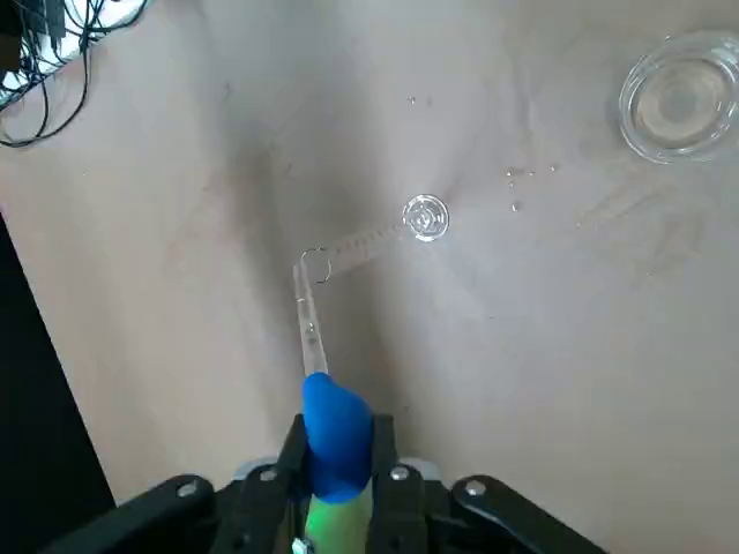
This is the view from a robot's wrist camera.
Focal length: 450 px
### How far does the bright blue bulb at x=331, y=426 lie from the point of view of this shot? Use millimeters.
About 133 mm

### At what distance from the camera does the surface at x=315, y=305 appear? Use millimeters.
About 698 mm

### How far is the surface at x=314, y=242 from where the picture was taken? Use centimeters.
About 66.9 cm

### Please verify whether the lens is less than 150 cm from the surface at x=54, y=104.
Yes

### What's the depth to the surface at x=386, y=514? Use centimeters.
About 9.0 cm

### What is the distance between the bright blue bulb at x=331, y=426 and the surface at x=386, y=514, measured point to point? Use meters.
About 0.045 m

